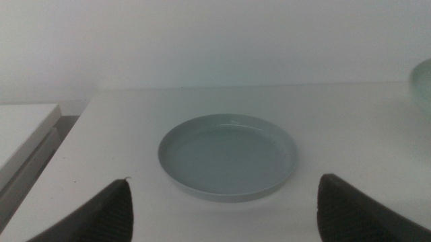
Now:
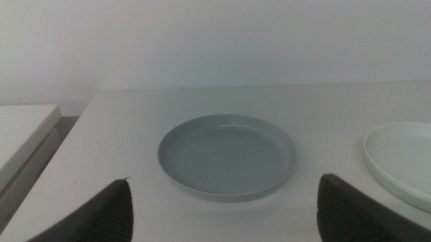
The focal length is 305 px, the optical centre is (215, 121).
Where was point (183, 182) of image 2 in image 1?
[183, 182]
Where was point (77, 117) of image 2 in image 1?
[77, 116]
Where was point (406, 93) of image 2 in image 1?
[407, 92]
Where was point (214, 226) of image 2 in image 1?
[214, 226]
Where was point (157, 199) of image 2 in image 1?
[158, 199]
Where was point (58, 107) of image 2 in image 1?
[58, 107]
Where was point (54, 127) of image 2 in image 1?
[54, 126]
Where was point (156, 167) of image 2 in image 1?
[156, 167]
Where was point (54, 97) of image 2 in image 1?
[55, 96]
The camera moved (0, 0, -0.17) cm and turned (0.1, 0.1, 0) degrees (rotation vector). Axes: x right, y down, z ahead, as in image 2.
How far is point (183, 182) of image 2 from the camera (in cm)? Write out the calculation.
In image 1: (183, 182)
Lens distortion: small
With the camera's turn undone = (183, 182) rotated by (-0.1, -0.1, 0) degrees = (182, 183)
Shift in x = 182 - 183 = -1 px, too small to triangulate
Estimated depth ≈ 37.3 cm
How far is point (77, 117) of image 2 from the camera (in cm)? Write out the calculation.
In image 1: (77, 116)
Lens distortion: small
With the camera's turn undone = (77, 116) rotated by (-0.1, -0.1, 0) degrees = (76, 117)
Shift in x = 76 - 77 = -1 px, too small to triangulate
Estimated depth ≈ 62.8 cm
